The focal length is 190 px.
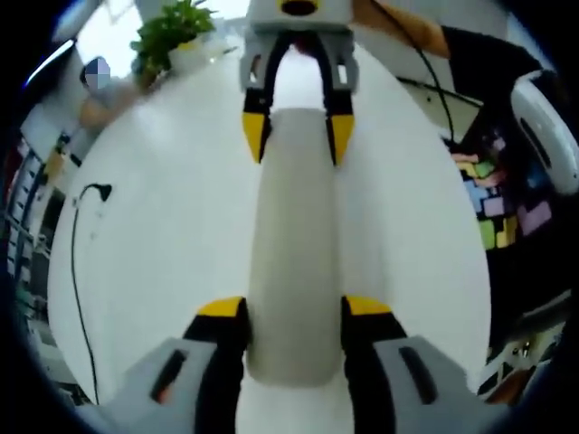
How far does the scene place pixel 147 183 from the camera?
8.81 inches

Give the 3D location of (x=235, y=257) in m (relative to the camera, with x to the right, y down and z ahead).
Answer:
(-0.054, 0.038, 0.162)

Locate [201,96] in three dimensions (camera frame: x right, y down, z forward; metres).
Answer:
(-0.216, -0.271, 0.330)

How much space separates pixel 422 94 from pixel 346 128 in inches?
96.09

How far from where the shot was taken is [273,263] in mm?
106

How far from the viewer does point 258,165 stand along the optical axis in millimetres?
206

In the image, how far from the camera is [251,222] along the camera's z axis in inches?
6.90

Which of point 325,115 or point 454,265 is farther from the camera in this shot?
point 325,115

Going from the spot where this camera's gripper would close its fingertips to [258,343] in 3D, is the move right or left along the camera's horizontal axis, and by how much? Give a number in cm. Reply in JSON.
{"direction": "left", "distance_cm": 1.9}

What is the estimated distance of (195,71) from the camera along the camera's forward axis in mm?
467

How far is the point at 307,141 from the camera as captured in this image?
15.4 cm

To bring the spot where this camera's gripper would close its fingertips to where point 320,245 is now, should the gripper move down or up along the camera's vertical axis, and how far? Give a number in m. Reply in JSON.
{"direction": "up", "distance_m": 0.032}

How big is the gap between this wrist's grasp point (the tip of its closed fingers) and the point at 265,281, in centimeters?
2.9

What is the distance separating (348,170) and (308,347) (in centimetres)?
16.7

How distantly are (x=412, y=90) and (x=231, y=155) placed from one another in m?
2.422

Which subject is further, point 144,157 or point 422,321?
point 144,157

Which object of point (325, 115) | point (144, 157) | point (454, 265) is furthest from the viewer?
point (144, 157)

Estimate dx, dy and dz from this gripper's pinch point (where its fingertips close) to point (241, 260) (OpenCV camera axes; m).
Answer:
(-0.046, -0.010, 0.036)

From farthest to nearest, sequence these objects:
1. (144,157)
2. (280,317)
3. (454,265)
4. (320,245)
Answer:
1. (144,157)
2. (454,265)
3. (320,245)
4. (280,317)

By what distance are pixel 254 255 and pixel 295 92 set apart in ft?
0.940

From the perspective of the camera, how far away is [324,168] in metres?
0.142

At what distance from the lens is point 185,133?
264 mm

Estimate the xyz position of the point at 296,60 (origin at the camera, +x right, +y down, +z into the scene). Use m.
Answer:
(0.001, -0.400, 0.368)

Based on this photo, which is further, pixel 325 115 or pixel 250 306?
pixel 325 115

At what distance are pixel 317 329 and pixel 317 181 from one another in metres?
0.097

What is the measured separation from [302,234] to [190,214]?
0.143 meters

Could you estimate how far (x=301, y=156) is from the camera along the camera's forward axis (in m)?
0.140
